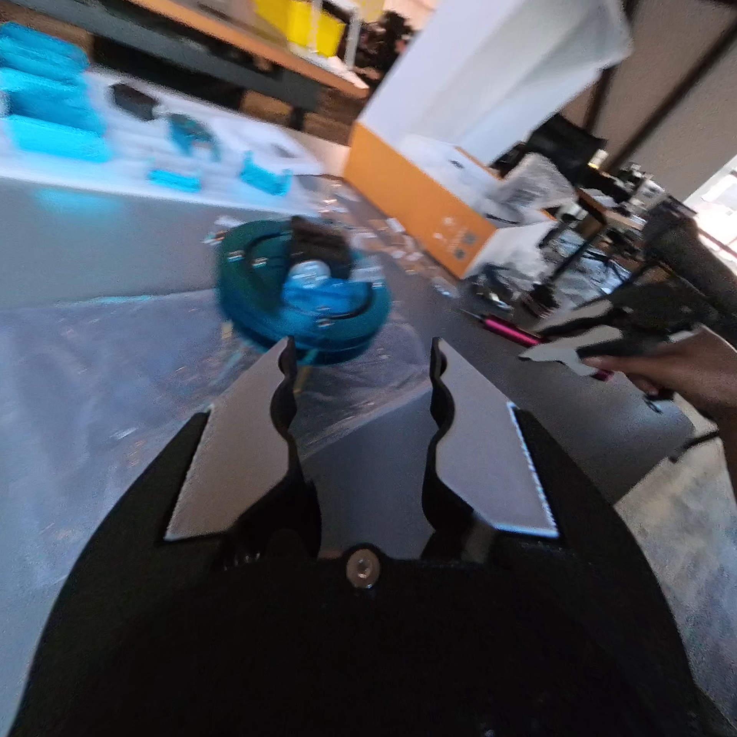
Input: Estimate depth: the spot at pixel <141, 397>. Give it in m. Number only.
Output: 0.191
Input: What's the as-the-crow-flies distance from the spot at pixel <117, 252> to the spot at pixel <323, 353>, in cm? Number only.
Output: 20.3
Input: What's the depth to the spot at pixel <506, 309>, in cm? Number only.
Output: 45.4
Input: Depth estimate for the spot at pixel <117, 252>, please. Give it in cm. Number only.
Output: 25.1
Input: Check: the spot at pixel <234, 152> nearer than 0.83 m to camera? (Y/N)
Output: Y
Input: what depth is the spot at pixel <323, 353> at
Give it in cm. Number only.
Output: 19.5
